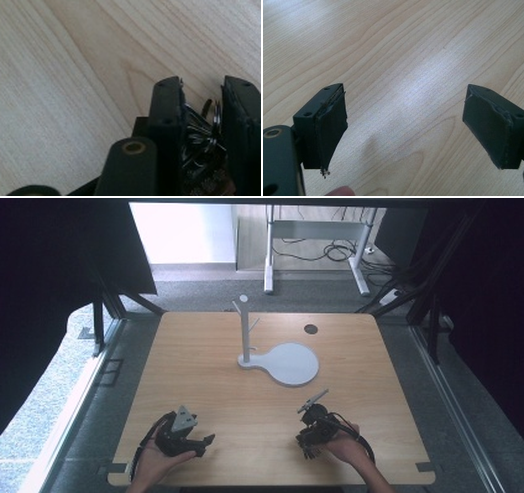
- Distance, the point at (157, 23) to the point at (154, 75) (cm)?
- 2.2 cm
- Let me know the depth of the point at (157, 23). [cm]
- 12.1 cm
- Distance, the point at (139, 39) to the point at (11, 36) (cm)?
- 6.2 cm
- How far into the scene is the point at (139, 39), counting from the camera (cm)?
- 12.3 cm
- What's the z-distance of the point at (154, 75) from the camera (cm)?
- 12.1 cm
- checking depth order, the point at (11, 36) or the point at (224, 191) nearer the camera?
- The point at (224, 191)
